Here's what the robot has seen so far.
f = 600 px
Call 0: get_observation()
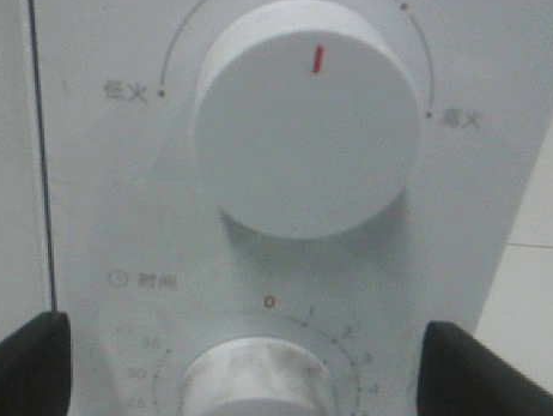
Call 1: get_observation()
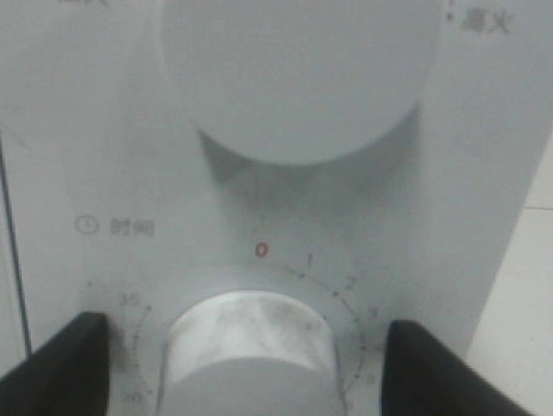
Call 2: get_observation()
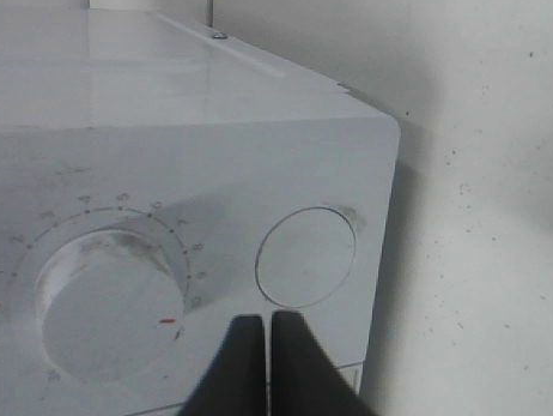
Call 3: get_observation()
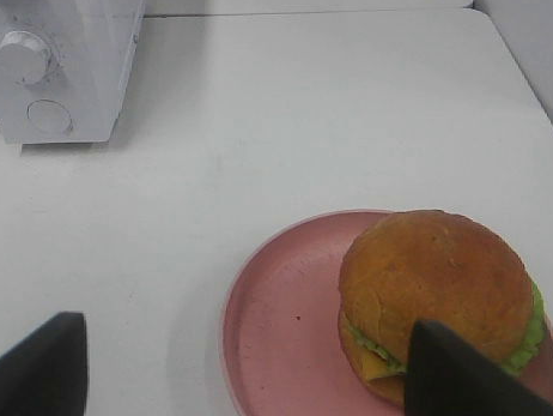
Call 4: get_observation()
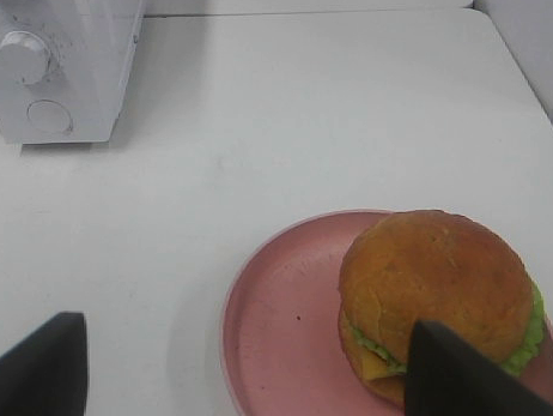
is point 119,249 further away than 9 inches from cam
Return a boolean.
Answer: true
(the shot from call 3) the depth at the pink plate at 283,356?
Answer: around 14.8 inches
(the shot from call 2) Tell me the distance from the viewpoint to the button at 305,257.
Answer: around 7.4 inches
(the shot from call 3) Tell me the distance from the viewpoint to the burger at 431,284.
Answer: around 10.4 inches
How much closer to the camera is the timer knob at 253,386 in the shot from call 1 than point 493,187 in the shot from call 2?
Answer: 2.6 inches
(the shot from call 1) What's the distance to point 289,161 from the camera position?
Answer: around 3.4 inches
